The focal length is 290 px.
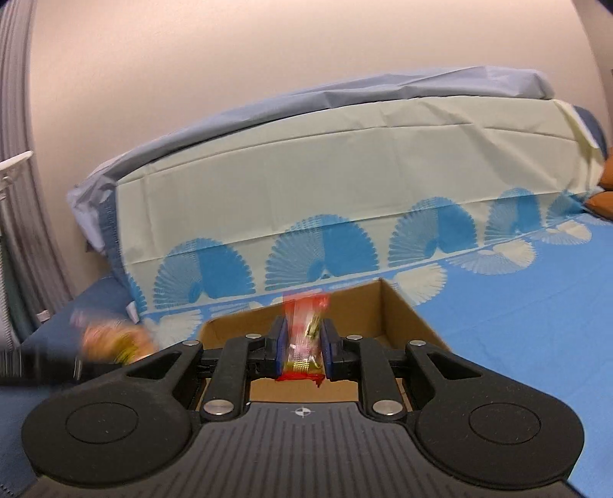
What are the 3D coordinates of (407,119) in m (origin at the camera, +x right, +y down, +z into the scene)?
(0.268, -0.356, 0.647)

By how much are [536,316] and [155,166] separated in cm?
91.3

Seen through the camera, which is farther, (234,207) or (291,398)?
(234,207)

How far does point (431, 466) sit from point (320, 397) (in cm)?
32.1

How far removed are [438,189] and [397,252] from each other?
19.8cm

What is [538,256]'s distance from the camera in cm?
54.8

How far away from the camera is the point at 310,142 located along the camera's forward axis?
0.649 metres

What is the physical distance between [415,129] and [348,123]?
0.583ft

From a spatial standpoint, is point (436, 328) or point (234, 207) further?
point (234, 207)

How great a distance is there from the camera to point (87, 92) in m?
0.669

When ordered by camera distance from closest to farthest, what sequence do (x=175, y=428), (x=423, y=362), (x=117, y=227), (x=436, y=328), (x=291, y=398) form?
(x=175, y=428) → (x=423, y=362) → (x=291, y=398) → (x=436, y=328) → (x=117, y=227)

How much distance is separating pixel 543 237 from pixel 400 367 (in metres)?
0.864

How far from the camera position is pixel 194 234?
2.163 feet

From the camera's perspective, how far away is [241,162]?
649 millimetres

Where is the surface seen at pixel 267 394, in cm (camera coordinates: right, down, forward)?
(-4.9, 18.6, 35.3)

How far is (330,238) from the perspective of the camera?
26.55 inches

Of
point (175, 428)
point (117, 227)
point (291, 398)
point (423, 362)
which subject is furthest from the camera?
point (117, 227)

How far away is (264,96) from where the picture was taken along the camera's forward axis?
734mm

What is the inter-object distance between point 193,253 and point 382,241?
1.511ft

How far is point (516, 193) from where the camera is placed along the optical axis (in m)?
0.665

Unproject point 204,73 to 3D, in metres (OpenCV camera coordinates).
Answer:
(-0.301, -0.553, 0.699)

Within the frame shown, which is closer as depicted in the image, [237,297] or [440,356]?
[440,356]

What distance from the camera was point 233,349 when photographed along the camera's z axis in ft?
0.286
